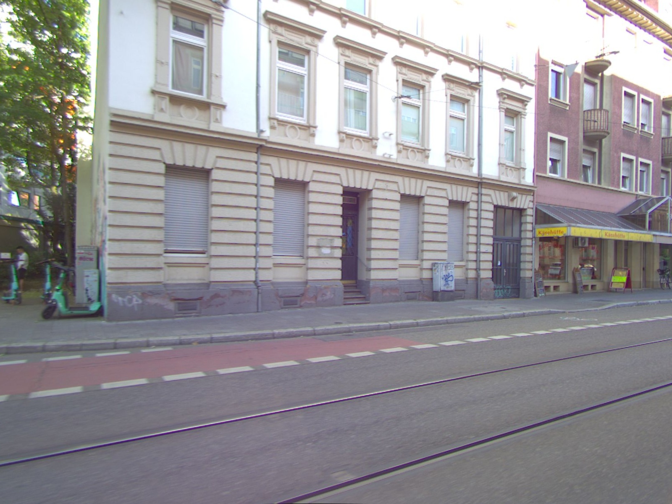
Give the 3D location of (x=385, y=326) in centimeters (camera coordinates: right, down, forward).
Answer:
(114, 169, 971)

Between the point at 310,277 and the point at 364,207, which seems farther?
the point at 364,207

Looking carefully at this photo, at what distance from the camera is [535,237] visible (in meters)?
18.0

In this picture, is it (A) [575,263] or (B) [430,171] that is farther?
(A) [575,263]

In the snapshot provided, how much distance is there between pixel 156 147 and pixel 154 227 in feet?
5.96

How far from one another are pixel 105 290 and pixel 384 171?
28.4ft

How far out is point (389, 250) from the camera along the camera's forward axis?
536 inches

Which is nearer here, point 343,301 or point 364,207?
point 343,301

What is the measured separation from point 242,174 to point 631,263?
73.8 ft

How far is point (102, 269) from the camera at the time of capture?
360 inches

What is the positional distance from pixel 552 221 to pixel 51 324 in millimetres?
17003

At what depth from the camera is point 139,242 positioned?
30.7ft

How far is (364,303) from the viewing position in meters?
12.4

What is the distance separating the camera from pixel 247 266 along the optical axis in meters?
10.8

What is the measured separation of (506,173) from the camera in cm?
1678

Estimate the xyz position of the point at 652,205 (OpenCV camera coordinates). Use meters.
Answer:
(17.48, -2.49, 23.77)

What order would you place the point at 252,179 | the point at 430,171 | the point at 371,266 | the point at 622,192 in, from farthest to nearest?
the point at 622,192 > the point at 430,171 > the point at 371,266 > the point at 252,179

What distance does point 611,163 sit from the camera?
70.2 feet

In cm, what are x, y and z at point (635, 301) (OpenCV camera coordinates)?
(1116, 180, 1598)

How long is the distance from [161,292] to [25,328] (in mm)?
2671

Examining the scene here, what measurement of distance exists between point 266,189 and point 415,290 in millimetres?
6183

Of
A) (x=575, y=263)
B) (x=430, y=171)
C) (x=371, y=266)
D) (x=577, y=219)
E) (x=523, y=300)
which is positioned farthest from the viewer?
(x=575, y=263)

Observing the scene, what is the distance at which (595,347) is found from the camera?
7.37 meters
